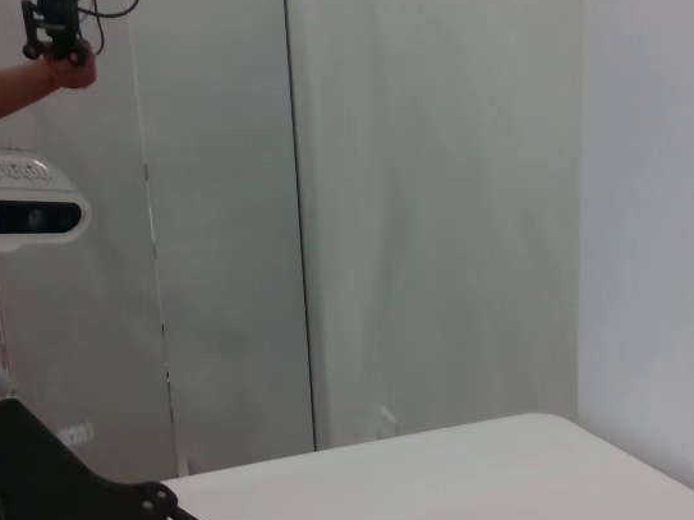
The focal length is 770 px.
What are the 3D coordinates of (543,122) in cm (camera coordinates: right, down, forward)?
(25.1, -17.6, 98.2)

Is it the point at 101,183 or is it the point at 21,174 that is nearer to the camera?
the point at 21,174

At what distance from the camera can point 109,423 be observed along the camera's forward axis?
2044 millimetres

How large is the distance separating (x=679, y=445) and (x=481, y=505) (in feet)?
0.57

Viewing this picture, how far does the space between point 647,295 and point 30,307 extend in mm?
1658

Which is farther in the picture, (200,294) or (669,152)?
(200,294)

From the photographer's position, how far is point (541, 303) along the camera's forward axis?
103.9 centimetres

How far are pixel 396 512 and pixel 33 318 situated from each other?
1.59 metres

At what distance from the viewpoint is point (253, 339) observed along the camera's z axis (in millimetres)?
2094

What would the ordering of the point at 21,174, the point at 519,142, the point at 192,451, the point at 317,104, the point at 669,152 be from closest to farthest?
the point at 21,174 → the point at 669,152 → the point at 519,142 → the point at 317,104 → the point at 192,451

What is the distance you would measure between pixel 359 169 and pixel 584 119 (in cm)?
92.2

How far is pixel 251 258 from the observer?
204.5 cm

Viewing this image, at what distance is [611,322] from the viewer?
68.5 centimetres

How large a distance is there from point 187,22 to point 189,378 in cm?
90.9

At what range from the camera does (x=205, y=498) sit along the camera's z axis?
617 millimetres

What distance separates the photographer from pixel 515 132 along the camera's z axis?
1044 mm

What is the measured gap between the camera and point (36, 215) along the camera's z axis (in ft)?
1.33

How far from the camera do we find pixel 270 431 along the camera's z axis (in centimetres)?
216.0

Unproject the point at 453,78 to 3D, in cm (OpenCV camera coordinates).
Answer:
(16.3, -27.9, 118.5)

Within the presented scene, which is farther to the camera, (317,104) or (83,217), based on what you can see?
(317,104)

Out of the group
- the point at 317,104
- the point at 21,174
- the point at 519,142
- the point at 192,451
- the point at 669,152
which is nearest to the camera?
the point at 21,174

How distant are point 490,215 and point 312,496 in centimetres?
62.9

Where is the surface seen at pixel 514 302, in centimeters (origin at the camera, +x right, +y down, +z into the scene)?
(24.0, 6.1, 110.2)
